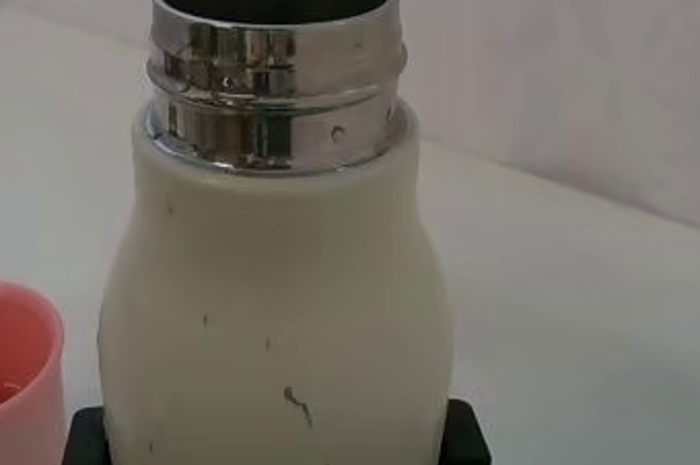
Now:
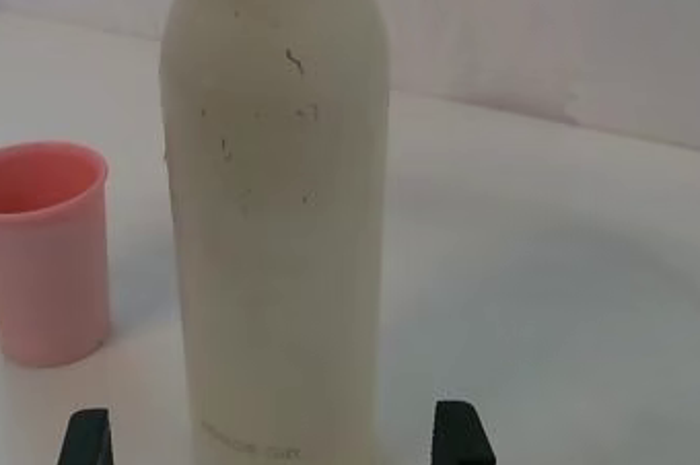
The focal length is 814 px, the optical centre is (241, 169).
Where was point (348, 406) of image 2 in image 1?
out of view
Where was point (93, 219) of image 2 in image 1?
[42, 410]
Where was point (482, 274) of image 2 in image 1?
[539, 453]
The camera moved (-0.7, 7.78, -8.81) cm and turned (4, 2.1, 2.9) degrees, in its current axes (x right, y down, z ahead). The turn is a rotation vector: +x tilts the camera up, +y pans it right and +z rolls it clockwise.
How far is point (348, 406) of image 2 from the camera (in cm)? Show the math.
Match in image 1: out of view, so can't triangulate
Depth by eye ≈ 26.8 cm
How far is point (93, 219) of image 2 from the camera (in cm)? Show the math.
Match in image 1: (42, 410)
Lens distortion: small
Without the rotation = (42, 410) rotated by (-4, -2.1, -2.9) degrees = (19, 487)
Parallax in y = 487 − 219 = 268 px
Pixels from centre = 487 − 169 = 318 px
Depth = (focal length × move down − pixels from centre × move ahead) ÷ parallax = (814 × 7.78 − 318 × (-8.81)) ÷ 268 = (6332.92 − (-2801.58)) ÷ 268 = 9134.5 ÷ 268 = 34.1 cm
